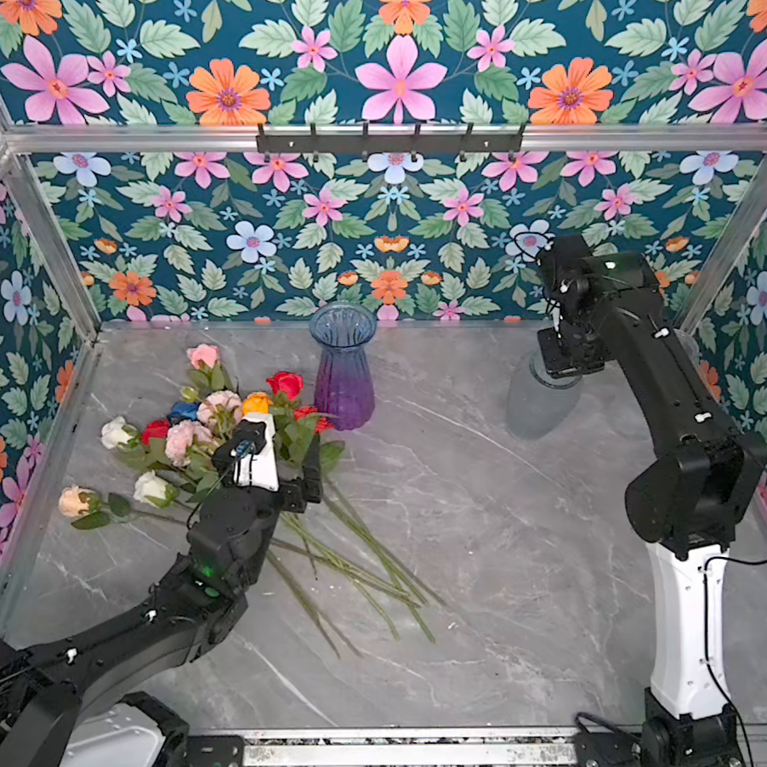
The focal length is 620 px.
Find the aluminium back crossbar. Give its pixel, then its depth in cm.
(397, 141), 93.2 cm
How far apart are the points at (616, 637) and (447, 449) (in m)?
0.366
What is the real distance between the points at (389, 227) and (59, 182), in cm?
55.1
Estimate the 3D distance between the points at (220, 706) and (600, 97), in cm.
99.5
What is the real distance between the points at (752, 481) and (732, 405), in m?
0.627
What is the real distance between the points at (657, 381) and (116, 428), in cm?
80.9
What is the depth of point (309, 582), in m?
0.903
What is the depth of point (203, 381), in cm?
110.7
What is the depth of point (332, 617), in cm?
87.2
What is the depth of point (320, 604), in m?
0.881
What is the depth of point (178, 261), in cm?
114.3
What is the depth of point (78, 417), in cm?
110.9
